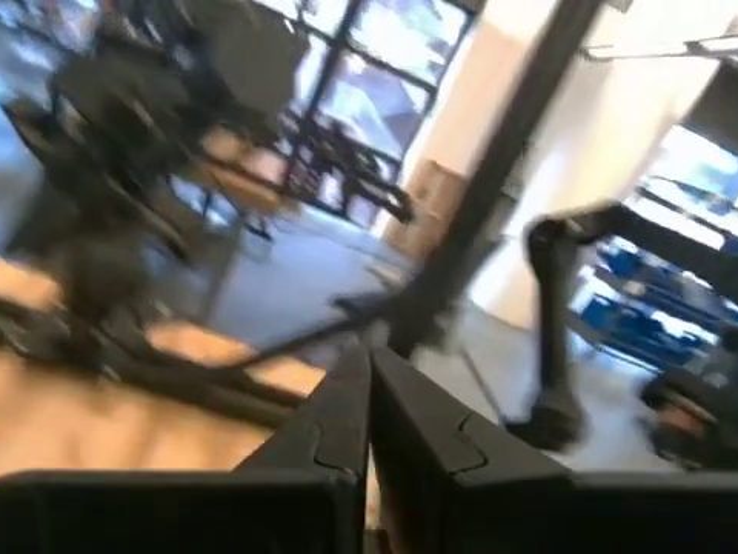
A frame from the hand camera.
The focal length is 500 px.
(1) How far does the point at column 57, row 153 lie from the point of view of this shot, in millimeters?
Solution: 339
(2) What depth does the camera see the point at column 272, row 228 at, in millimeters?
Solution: 3817
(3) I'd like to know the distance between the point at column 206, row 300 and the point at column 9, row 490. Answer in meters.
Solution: 2.613
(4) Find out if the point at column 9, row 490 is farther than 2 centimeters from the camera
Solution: Yes.
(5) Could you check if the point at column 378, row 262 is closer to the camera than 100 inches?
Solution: No.
